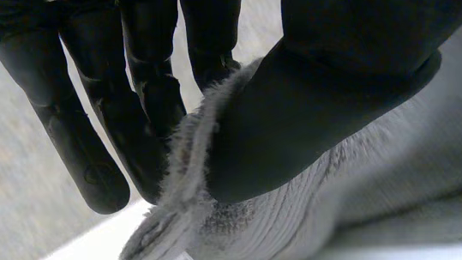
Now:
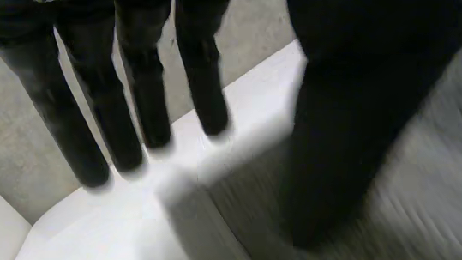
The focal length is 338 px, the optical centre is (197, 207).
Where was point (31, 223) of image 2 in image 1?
out of view
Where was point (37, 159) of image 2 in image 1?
out of view
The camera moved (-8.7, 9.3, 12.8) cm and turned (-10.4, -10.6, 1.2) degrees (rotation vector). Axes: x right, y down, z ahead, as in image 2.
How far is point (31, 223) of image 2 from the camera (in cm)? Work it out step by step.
In image 1: out of view, so can't triangulate
Estimated depth ≈ 56.4 cm
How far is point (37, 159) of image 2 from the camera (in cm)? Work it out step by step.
In image 1: out of view, so can't triangulate
Estimated depth ≈ 53.3 cm
